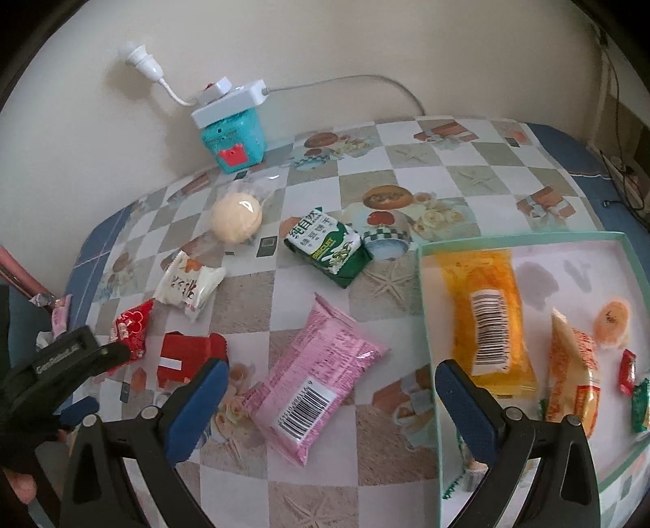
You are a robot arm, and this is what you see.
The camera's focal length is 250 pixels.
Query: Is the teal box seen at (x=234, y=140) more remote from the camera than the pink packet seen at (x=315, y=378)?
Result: yes
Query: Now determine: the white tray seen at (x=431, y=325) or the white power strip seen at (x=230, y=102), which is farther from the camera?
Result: white power strip
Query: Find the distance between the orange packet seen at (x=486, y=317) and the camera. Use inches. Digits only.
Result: 4.9
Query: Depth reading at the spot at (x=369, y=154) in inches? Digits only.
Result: 11.6
